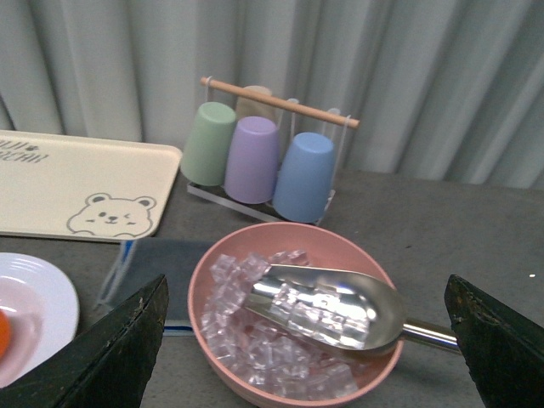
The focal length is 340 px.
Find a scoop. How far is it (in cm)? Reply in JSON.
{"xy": [348, 310], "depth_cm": 31.4}
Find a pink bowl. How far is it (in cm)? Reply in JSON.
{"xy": [329, 250], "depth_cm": 39.1}
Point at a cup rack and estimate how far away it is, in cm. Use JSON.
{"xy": [265, 212], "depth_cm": 56.3}
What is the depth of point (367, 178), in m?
0.71
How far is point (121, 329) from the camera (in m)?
0.07
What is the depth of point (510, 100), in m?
0.64
